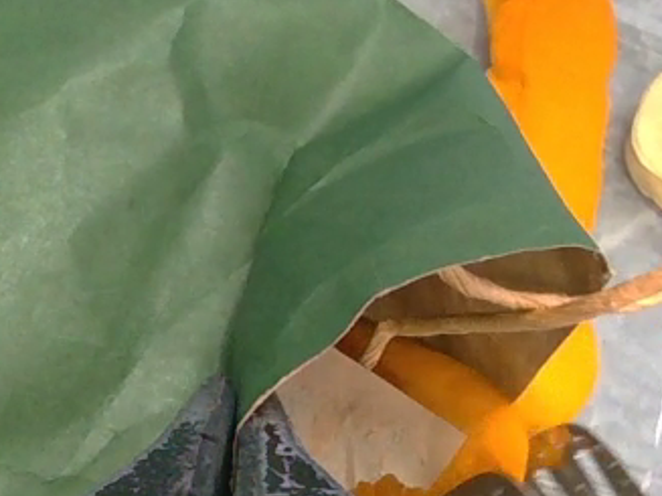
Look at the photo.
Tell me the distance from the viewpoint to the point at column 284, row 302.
5.7 in
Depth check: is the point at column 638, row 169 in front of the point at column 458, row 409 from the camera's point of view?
No
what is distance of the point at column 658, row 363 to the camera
16.8 in
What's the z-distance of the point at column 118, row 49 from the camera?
8.9 in
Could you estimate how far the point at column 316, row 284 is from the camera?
5.7 in
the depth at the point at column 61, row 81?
8.9 in
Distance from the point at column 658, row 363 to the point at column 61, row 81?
12.5 in
